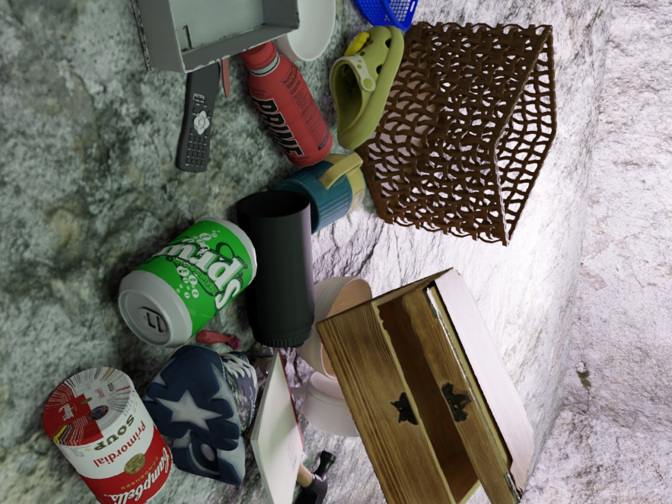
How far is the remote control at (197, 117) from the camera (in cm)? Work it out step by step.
Edge pixels: (207, 65), (192, 172)
Physical size across the line of sight ≈ 11.3 cm
Size in the image = √((207 − 192)² + (172 − 65)²) = 108 px
Focal length ≈ 700 px
Distance from the camera = focal length × physical size / size in the image = 700 × 11.3 / 108 = 73.2 cm
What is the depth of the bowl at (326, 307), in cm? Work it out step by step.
Edge pixels: (358, 277), (314, 370)
Physical size across the line of sight ≈ 14.8 cm
Size in the image = √((358 − 314)² + (370 − 277)²) = 103 px
Distance from the camera = focal length × physical size / size in the image = 700 × 14.8 / 103 = 100.6 cm
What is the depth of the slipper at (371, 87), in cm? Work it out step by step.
Edge pixels: (386, 26), (343, 148)
Physical size across the line of sight ≈ 17.3 cm
Size in the image = √((386 − 343)² + (148 − 26)²) = 129 px
Distance from the camera = focal length × physical size / size in the image = 700 × 17.3 / 129 = 93.9 cm
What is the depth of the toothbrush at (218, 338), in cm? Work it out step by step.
Edge pixels: (196, 334), (241, 343)
Physical size across the line of sight ≈ 5.1 cm
Size in the image = √((241 − 196)² + (343 − 334)²) = 46 px
Distance from the camera = focal length × physical size / size in the image = 700 × 5.1 / 46 = 77.6 cm
